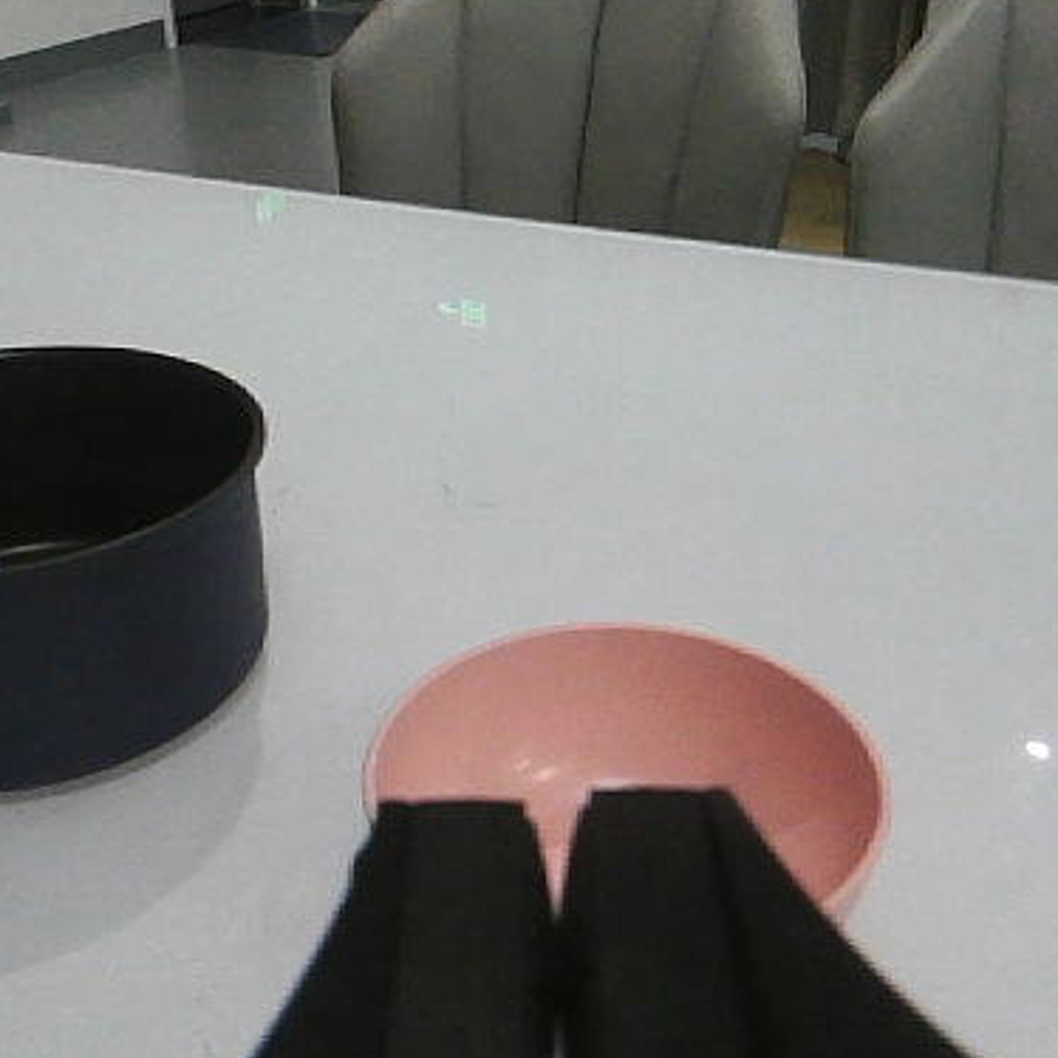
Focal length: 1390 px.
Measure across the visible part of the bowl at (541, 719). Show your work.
Actual size: about 13.2 cm
Edges: (373, 742), (884, 783)
Apparent size = sqrt((884 - 373)^2 + (783 - 742)^2) = 513 px
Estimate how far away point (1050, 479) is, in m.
0.636
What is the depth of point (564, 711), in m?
0.415
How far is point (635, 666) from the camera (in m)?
0.417
